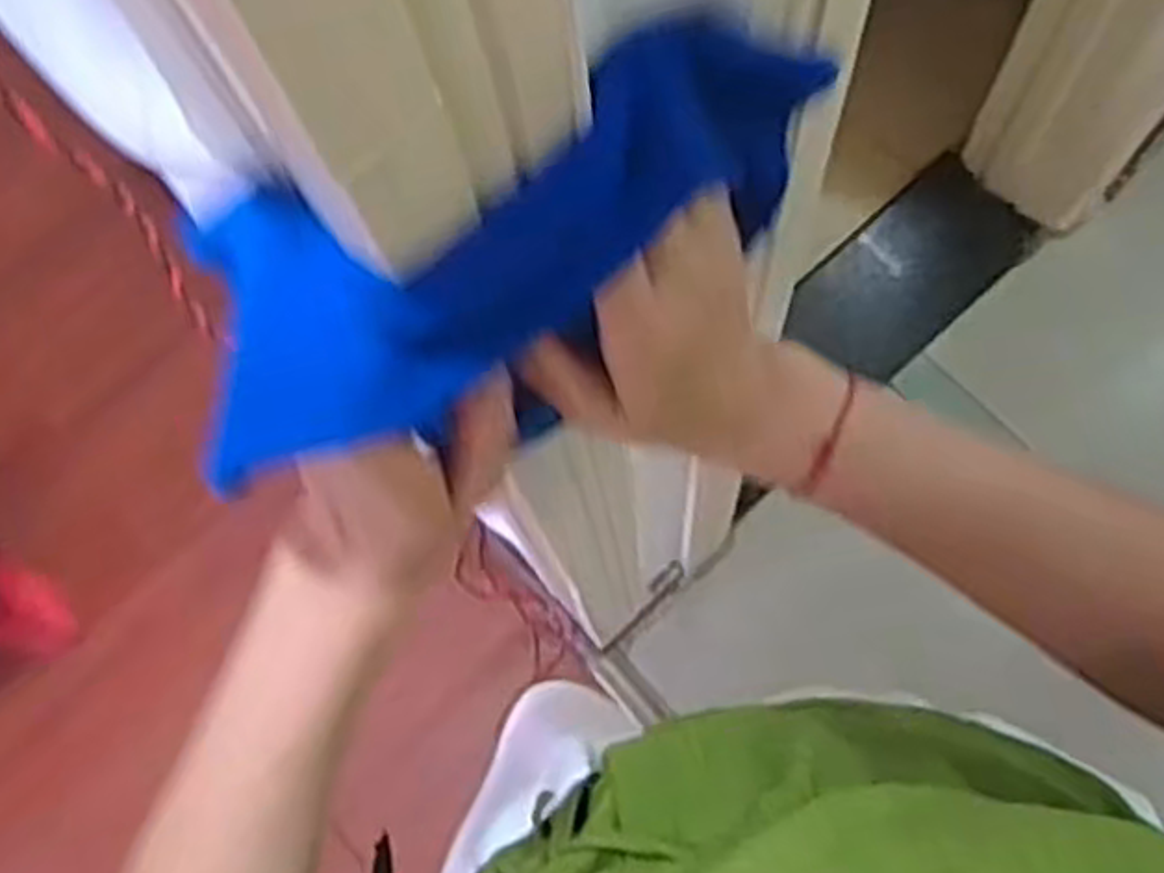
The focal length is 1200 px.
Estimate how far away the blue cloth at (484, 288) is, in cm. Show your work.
Edge pixels: (228, 334), (837, 78)
Physical size ≈ 20.4 cm
Size in the image = √((837 − 228)² + (334 − 78)²) = 661 px
Distance = focal length × physical size / size in the image = 1200 × 20.4 / 661 = 37.0 cm
